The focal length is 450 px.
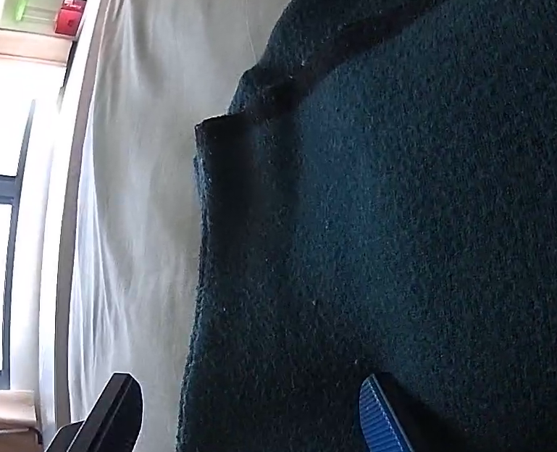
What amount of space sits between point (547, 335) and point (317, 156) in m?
0.089

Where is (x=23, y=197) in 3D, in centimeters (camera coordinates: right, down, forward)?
(-142.7, -19.1, 222.8)

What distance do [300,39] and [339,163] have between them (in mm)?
55

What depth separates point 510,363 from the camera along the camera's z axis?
0.263ft

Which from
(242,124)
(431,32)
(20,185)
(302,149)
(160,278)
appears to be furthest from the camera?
(20,185)

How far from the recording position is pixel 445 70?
0.323ft

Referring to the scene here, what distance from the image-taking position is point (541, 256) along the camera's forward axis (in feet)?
0.252

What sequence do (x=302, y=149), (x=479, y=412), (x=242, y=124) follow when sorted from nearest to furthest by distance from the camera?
(x=479, y=412) → (x=302, y=149) → (x=242, y=124)

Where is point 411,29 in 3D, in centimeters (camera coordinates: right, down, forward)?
(3.6, -5.4, 11.0)

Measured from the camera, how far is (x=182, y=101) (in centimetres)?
26.4

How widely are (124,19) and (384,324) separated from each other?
0.526m

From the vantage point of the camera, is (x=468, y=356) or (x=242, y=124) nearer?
(x=468, y=356)

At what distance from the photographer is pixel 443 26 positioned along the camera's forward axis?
0.328 ft

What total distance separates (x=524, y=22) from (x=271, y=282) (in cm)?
11.0

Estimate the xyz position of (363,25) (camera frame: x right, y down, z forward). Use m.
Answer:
(0.027, -0.062, 0.128)

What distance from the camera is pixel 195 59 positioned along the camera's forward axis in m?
0.255

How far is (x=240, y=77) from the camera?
0.665 feet

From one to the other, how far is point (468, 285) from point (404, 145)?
1.52 inches

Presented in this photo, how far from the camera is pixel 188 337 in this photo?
0.211 metres

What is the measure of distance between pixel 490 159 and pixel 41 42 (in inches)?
105.70

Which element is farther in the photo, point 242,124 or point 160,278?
point 160,278

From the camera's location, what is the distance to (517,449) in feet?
0.245
